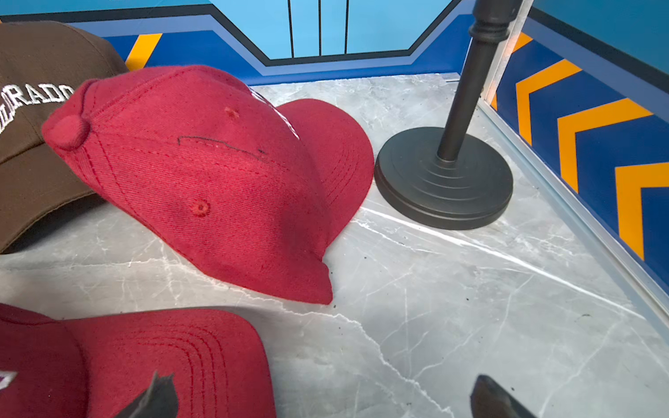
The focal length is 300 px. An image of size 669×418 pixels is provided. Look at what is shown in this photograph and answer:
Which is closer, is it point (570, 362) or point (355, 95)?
point (570, 362)

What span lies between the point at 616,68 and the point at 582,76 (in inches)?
1.29

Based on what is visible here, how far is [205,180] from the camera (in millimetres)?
139

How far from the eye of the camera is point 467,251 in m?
0.223

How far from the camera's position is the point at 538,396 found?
0.526 feet

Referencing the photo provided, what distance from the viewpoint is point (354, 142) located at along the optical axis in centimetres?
27.8

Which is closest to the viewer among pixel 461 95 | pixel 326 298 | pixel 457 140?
pixel 326 298

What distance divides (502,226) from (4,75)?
42.1 centimetres

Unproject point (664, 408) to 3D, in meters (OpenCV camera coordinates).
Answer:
(0.172, 0.097, 0.159)

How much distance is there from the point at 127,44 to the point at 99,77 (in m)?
0.104

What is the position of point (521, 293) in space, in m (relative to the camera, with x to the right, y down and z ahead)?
(0.124, 0.053, 0.201)

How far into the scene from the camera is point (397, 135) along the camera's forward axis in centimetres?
29.3

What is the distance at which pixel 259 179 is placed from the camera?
14.9 cm

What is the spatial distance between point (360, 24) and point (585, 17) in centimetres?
23.7

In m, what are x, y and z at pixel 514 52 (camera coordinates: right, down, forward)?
(0.235, -0.190, 0.410)

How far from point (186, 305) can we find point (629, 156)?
38.9cm

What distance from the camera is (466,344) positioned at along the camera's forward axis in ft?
0.583

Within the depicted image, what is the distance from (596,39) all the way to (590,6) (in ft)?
0.106

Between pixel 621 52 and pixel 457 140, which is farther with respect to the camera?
pixel 621 52

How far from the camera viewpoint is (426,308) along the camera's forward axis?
0.192 m

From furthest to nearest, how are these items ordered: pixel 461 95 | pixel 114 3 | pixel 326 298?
1. pixel 114 3
2. pixel 461 95
3. pixel 326 298

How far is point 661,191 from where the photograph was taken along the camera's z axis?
10.32 inches

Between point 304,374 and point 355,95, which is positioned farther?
point 355,95
